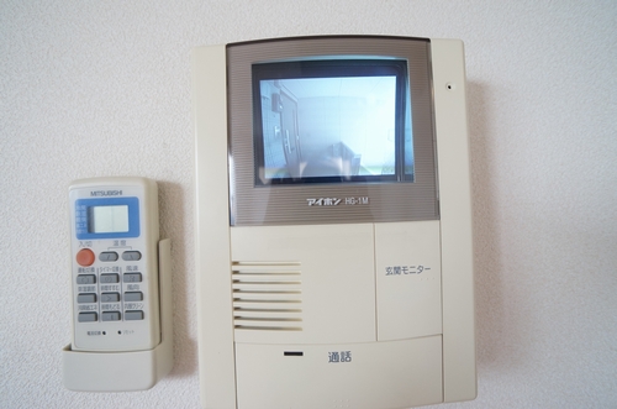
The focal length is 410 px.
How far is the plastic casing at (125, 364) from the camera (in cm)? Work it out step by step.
Edge pixels: (161, 240), (161, 379)
Physical size across the line of sight ≈ 9.8 cm
Size in pixels = 379 − 240 = 139 px
Depth = focal length × physical size ÷ size in pixels = 410 × 9.8 ÷ 139 = 28.9 cm
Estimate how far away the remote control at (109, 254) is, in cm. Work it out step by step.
Edge pixels: (113, 177), (115, 351)
Physical size across the line of sight ≈ 12.0 cm
Size in pixels = √((115 − 113)² + (351 − 177)²) = 174 px
Depth = focal length × physical size ÷ size in pixels = 410 × 12.0 ÷ 174 = 28.3 cm
